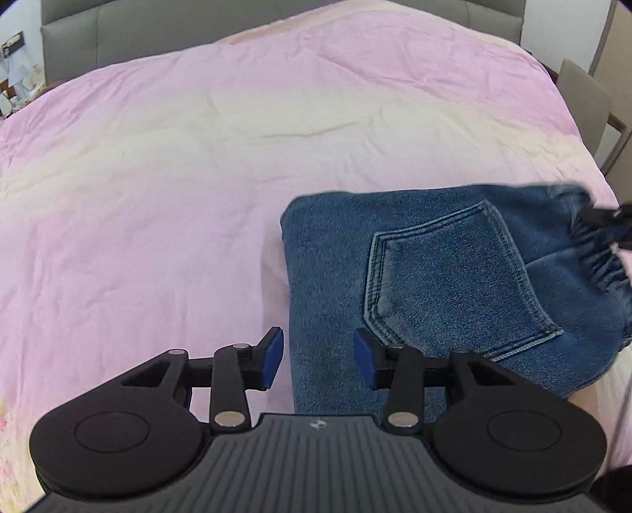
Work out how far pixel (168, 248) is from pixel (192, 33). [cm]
83.4 cm
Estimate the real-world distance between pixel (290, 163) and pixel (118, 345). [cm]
28.3 cm
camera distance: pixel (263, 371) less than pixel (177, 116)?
yes
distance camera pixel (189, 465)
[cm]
4.4 cm
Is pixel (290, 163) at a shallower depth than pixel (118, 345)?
no
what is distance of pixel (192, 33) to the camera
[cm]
64.4 cm
